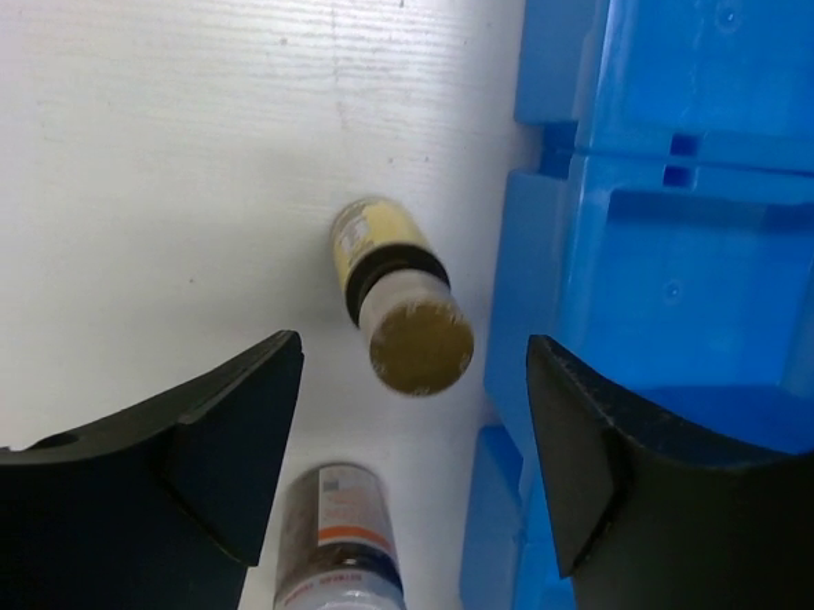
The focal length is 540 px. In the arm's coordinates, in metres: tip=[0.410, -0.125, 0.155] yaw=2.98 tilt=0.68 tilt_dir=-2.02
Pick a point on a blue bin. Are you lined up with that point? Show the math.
Blue bin: pixel (708, 55)
Spot straight below the gripper: (410, 345)
Error right in the image ≈ 0.186 m
Error up in the image ≈ 0.103 m
Image right, in the arm's axes = (cos(yaw), sin(yaw)) = (cos(2.98), sin(2.98)) = (-0.987, 0.161)
Image up, in the arm's axes = (-sin(yaw), cos(yaw)) = (-0.161, -0.987)
Move = error right × image right + error up × image up = 0.186 × (-0.987, 0.161) + 0.103 × (-0.161, -0.987) = (-0.200, -0.072) m
Target = tip + move = (0.410, -0.125) + (-0.200, -0.072) = (0.210, -0.197) m
Distance to move = √((-0.200)² + (-0.072)²) = 0.213 m
Lined up (within 0.02 m)? 0.213 ≥ 0.02, so no
